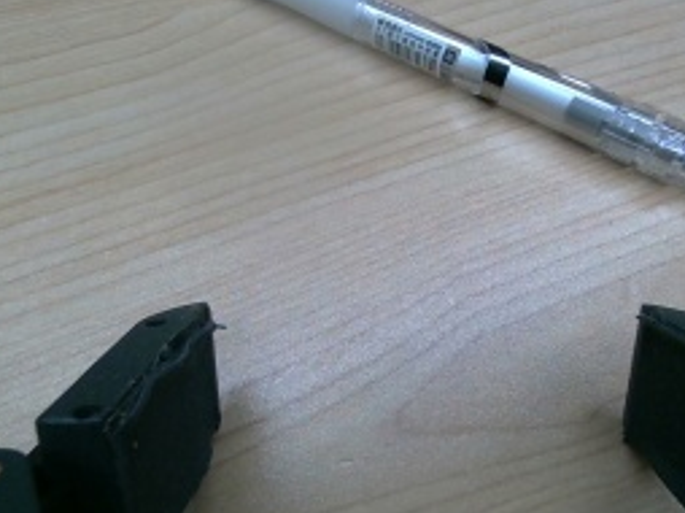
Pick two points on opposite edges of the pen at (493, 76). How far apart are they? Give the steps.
Physical span: about 1.1 cm
Opposite edges: (485, 98), (503, 53)
Span in the image = sqrt((503 - 485)^2 + (98 - 53)^2) = 48 px
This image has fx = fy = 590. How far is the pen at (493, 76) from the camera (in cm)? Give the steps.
Distance from the camera = focal length * physical span / span in the image = 590 * 1.1 / 48 = 13.5 cm
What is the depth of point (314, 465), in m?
0.100
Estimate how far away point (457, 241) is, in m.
0.122
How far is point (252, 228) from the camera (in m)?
0.124
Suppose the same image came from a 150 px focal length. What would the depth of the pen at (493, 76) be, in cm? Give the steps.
Distance from the camera = focal length * physical span / span in the image = 150 * 1.1 / 48 = 3.4 cm
